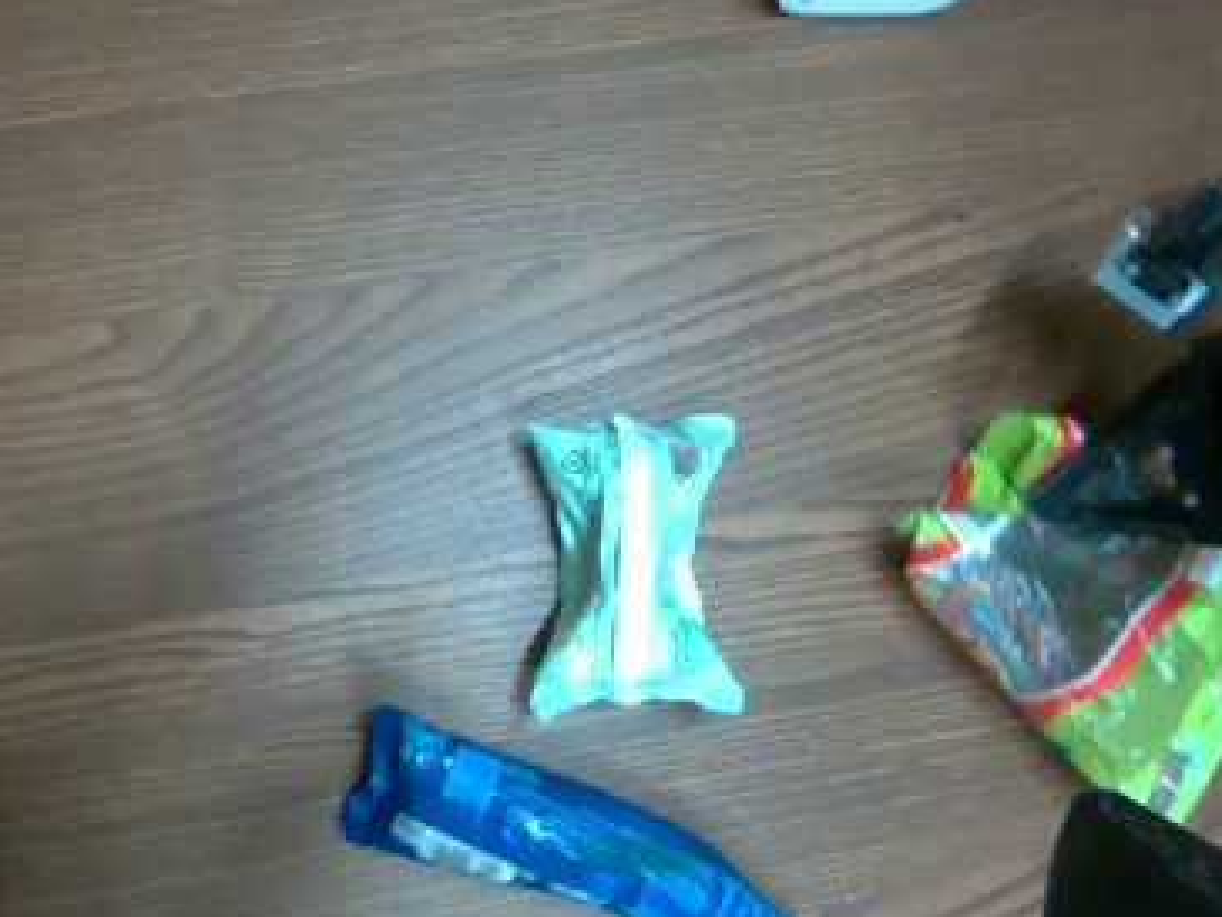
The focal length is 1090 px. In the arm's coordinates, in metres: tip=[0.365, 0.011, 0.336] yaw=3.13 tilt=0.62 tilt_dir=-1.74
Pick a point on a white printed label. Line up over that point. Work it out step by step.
White printed label: pixel (448, 851)
Where the gripper would land: (352, 676)
Offset right in the picture ≈ 0.037 m
Offset up in the picture ≈ -0.062 m
Picture right, in the arm's axes = (cos(yaw), sin(yaw)) = (cos(3.13), sin(3.13)) = (-1.000, 0.012)
Picture up, in the arm's axes = (-sin(yaw), cos(yaw)) = (-0.012, -1.000)
Move = offset right × picture right + offset up × picture up = 0.037 × (-1.000, 0.012) + (-0.062) × (-0.012, -1.000) = (-0.036, 0.062) m
Goal = tip + move = (0.365, 0.011) + (-0.036, 0.062) = (0.329, 0.073) m
Distance to move = √((-0.036)² + 0.062²) = 0.072 m
Already lined up (within 0.02 m)? 0.072 ≥ 0.02, so no
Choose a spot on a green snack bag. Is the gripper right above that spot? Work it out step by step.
Green snack bag: pixel (1119, 626)
Where the gripper would land: (352, 676)
Offset right in the picture ≈ 0.306 m
Offset up in the picture ≈ 0.024 m
Picture right, in the arm's axes = (cos(yaw), sin(yaw)) = (cos(3.13), sin(3.13)) = (-1.000, 0.012)
Picture up, in the arm's axes = (-sin(yaw), cos(yaw)) = (-0.012, -1.000)
Move = offset right × picture right + offset up × picture up = 0.306 × (-1.000, 0.012) + 0.024 × (-0.012, -1.000) = (-0.306, -0.020) m
Goal = tip + move = (0.365, 0.011) + (-0.306, -0.020) = (0.059, -0.009) m
Distance to move = √((-0.306)² + (-0.020)²) = 0.307 m
Lined up (within 0.02 m)? 0.307 ≥ 0.02, so no
